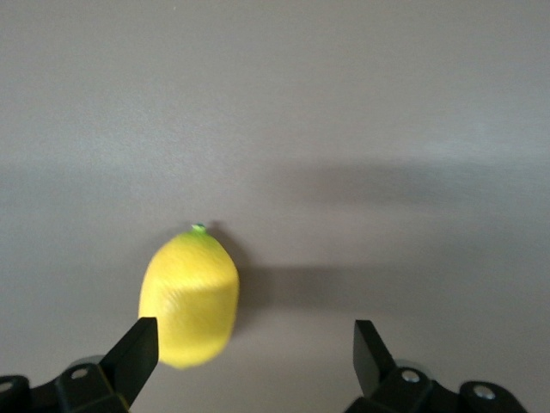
1. What's the distance to the surface at (198, 257) from the camera position, in millimeters? No need to be exact. Spell it out.
Two hundred seven millimetres
2. how far away is the surface at (21, 89) from the camera in this shot
[millimeters] No need to be exact. Spell it out.
Two hundred thirty-seven millimetres
3. please estimate depth for the surface at (314, 107)
[millimeters] No need to be exact. Spell it out.
Two hundred thirty-six millimetres
4. What depth does the camera see the surface at (226, 314) at, in millimeters? No need to be exact. Spell it out.
Two hundred nine millimetres
